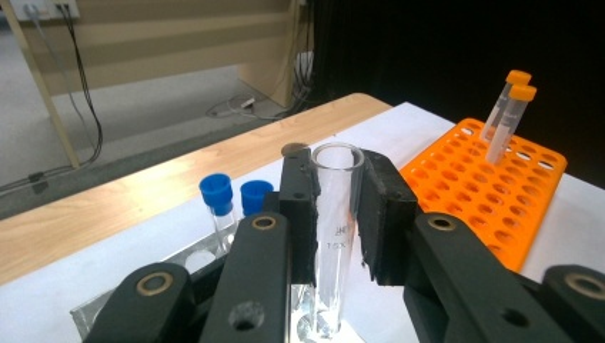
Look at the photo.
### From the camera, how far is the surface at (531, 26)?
The surface at (531, 26) sits about 85.9 cm away.

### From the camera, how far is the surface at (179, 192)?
The surface at (179, 192) sits about 35.2 cm away.

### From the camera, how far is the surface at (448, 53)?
The surface at (448, 53) sits about 106.8 cm away.

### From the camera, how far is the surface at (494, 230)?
The surface at (494, 230) sits about 25.7 cm away.

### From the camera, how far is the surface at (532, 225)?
The surface at (532, 225) sits about 26.8 cm away.

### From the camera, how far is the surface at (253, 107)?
The surface at (253, 107) sits about 192.5 cm away.

